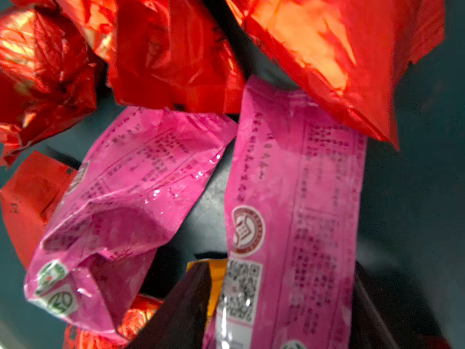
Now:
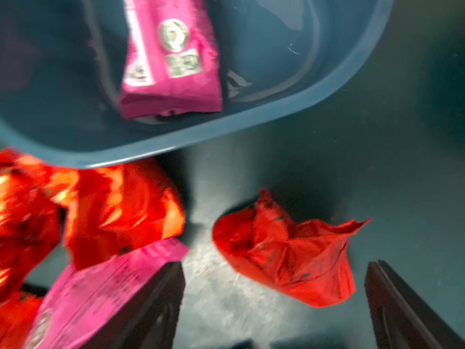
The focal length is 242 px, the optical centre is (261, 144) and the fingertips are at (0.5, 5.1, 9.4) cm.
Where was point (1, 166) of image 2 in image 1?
[28, 2]
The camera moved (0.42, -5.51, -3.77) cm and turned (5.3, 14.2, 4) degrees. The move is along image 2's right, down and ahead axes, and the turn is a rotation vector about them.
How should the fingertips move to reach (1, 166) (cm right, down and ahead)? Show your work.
Same point in image 1: (28, 2)
Lens distortion: small
Without the rotation = (28, 2) rotated by (-5.3, -14.2, -4) degrees = (-120, 11)
Parallax in y = 11 - 166 = -155 px
Pixels from centre = 11 - 144 = -133 px
Depth = (focal length · move down - pixels from centre · move ahead) / parallax = (242 · (-5.51) - (-133) · (-3.77)) / (-155) = (-1333.42 - 501.41) / (-155) = -1834.83 / (-155) = 11.8 cm
Right of the camera = (x - centre x) · depth / focal length = (1 - 261) · 11.8 / 242 = -12.7 cm
Down from the camera = (y - centre y) · depth / focal length = (166 - 144) · 11.8 / 242 = 1.1 cm
Offset = (right, down, depth) - fingertips = (-12.7, 1.1, 11.8) - (0.5, 5.1, 9.4) = (-13.2, -4.0, 2.4) cm
Would the fingertips close on that exact spot? no
